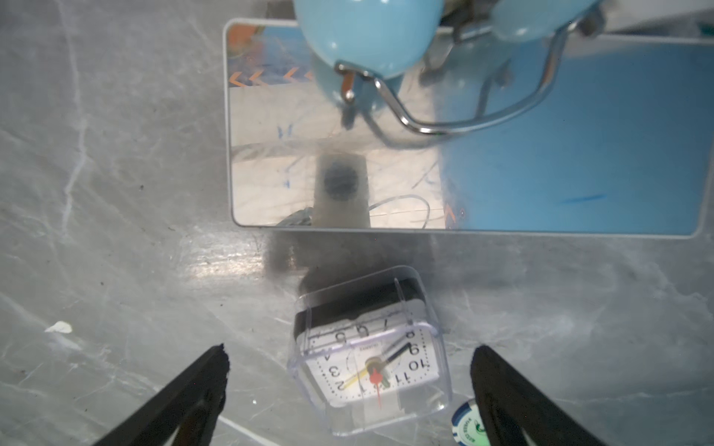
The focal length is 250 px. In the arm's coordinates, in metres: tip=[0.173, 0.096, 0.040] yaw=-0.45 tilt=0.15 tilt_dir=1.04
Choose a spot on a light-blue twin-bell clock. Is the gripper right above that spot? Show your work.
Light-blue twin-bell clock: at (367, 34)
Where the gripper would land: (351, 346)
Offset right in the image ≈ 0.003 m
Offset up in the image ≈ 0.095 m
Image right, in the arm's axes = (cos(yaw), sin(yaw)) = (cos(-0.45), sin(-0.45)) = (0.900, -0.435)
Image up, in the arm's axes = (-sin(yaw), cos(yaw)) = (0.435, 0.900)
Move = offset right × image right + offset up × image up = 0.003 × (0.900, -0.435) + 0.095 × (0.435, 0.900) = (0.044, 0.084) m
New position = tip + move = (0.173, 0.096) + (0.044, 0.084) = (0.217, 0.180) m
Distance to move = √(0.044² + 0.084²) = 0.095 m
Lined up (within 0.02 m)? 0.095 ≥ 0.02, so no
